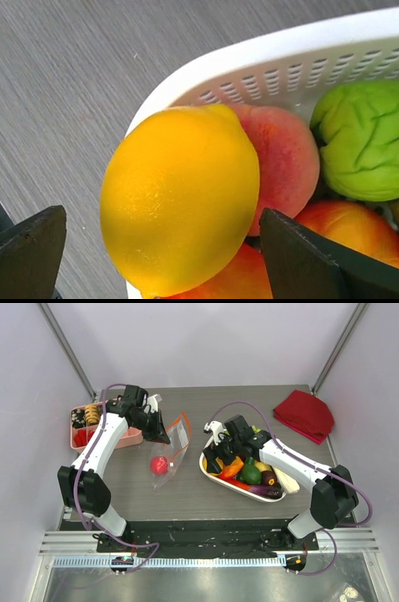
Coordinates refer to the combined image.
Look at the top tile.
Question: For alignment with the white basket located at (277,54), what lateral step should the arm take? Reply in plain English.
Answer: 51 millimetres right.

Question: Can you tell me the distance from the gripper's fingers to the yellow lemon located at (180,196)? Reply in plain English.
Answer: Something like 19 millimetres.

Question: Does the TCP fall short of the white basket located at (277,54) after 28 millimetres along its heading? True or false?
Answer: True

